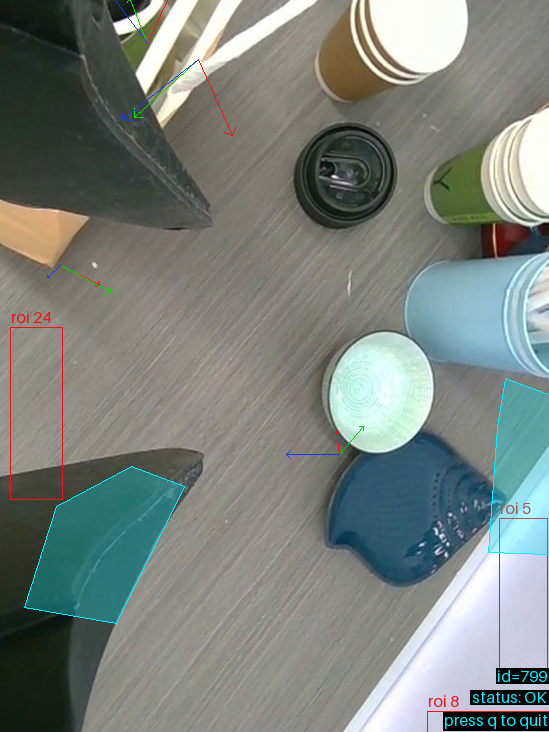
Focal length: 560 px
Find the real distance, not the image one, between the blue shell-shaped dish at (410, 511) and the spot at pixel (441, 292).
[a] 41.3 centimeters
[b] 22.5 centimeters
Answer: b
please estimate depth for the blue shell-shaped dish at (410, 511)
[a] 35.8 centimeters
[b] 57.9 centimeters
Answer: b
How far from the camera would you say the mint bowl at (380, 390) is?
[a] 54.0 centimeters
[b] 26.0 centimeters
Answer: a
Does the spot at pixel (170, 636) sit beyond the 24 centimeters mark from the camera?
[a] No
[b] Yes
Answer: b
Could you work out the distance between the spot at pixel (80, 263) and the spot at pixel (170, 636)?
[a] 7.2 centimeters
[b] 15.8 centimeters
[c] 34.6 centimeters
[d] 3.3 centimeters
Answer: c
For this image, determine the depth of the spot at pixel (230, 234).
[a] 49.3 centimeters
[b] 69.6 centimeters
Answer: a
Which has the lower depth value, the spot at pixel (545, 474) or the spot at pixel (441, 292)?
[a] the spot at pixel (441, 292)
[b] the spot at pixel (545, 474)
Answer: a
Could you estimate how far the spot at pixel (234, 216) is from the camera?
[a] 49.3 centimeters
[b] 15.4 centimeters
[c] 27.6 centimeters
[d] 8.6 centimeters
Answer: a
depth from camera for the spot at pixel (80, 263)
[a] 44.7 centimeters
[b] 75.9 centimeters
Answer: a
